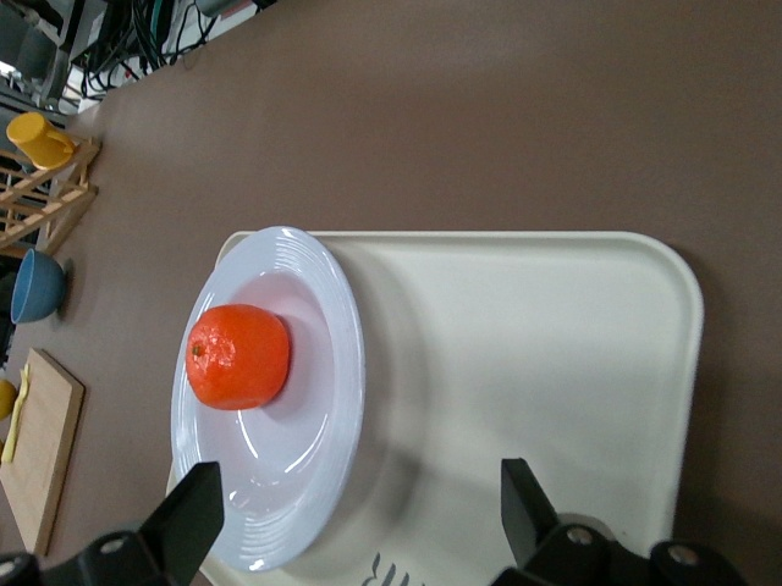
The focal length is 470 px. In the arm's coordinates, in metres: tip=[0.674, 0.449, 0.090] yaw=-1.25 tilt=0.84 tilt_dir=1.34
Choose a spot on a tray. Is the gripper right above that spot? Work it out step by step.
Tray: pixel (539, 347)
Going straight down, the gripper lands at: (496, 455)
Offset right in the image ~ 0.028 m
Offset up in the image ~ 0.049 m
Image right, in the arm's axes = (cos(yaw), sin(yaw)) = (cos(-1.25), sin(-1.25)) = (0.315, -0.949)
Image up, in the arm's axes = (-sin(yaw), cos(yaw)) = (0.949, 0.315)
Move = offset right * image right + offset up * image up = 0.028 * (0.315, -0.949) + 0.049 * (0.949, 0.315) = (0.055, -0.011) m
Target = tip + move = (0.674, 0.449) + (0.055, -0.011) = (0.729, 0.438) m
Length of the move = sqrt(0.055**2 + (-0.011)**2) = 0.056 m
Lined up (within 0.02 m)? 0.056 >= 0.02, so no
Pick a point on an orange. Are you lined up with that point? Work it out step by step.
Orange: pixel (237, 360)
Going straight down, the gripper lands at: (496, 455)
Offset right in the image ~ -0.153 m
Offset up in the image ~ 0.057 m
Image right, in the arm's axes = (cos(yaw), sin(yaw)) = (cos(-1.25), sin(-1.25)) = (0.315, -0.949)
Image up, in the arm's axes = (-sin(yaw), cos(yaw)) = (0.949, 0.315)
Move = offset right * image right + offset up * image up = -0.153 * (0.315, -0.949) + 0.057 * (0.949, 0.315) = (0.006, 0.163) m
Target = tip + move = (0.674, 0.449) + (0.006, 0.163) = (0.680, 0.612) m
Length of the move = sqrt(0.006**2 + 0.163**2) = 0.163 m
Lined up (within 0.02 m)? 0.163 >= 0.02, so no
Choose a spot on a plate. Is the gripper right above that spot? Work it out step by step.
Plate: pixel (284, 452)
Going straight down, the gripper lands at: (496, 455)
Offset right in the image ~ -0.170 m
Offset up in the image ~ -0.001 m
Image right, in the arm's axes = (cos(yaw), sin(yaw)) = (cos(-1.25), sin(-1.25)) = (0.315, -0.949)
Image up, in the arm's axes = (-sin(yaw), cos(yaw)) = (0.949, 0.315)
Move = offset right * image right + offset up * image up = -0.170 * (0.315, -0.949) + (-0.001) * (0.949, 0.315) = (-0.054, 0.161) m
Target = tip + move = (0.674, 0.449) + (-0.054, 0.161) = (0.620, 0.610) m
Length of the move = sqrt((-0.054)**2 + 0.161**2) = 0.170 m
Lined up (within 0.02 m)? 0.170 >= 0.02, so no
